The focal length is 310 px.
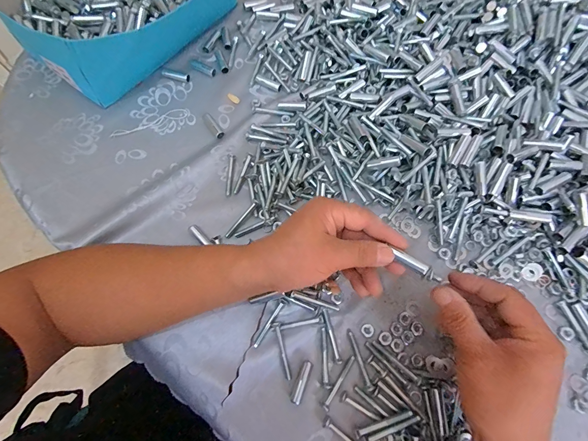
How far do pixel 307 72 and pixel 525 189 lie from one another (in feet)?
1.03

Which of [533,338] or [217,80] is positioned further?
[217,80]

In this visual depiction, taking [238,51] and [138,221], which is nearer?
[138,221]

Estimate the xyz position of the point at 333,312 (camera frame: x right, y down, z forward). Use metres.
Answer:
(0.043, 0.099, 0.336)

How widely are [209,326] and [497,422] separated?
261 mm

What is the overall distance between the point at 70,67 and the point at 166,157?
0.16m

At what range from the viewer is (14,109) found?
1.440 ft

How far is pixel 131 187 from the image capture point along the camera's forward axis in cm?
38.7

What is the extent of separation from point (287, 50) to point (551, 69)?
36.7 centimetres

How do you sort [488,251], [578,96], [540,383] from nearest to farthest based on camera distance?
[540,383] → [488,251] → [578,96]

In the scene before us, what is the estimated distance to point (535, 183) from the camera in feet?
1.13

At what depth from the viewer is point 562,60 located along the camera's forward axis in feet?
1.38

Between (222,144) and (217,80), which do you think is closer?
(222,144)

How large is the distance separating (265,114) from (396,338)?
1.059ft

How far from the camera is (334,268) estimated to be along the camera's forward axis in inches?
10.47

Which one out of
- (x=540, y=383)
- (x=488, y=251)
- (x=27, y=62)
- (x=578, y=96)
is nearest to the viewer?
(x=540, y=383)

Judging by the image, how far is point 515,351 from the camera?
229mm

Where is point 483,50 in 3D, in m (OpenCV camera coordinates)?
(0.259, -0.233, 0.426)

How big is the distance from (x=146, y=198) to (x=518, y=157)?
0.43 m

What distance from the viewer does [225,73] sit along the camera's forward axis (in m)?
0.46

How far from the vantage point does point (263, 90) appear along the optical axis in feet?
1.47

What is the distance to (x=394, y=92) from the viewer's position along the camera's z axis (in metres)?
0.41

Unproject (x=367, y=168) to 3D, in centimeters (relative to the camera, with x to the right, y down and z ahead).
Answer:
(9.1, -6.4, 38.7)
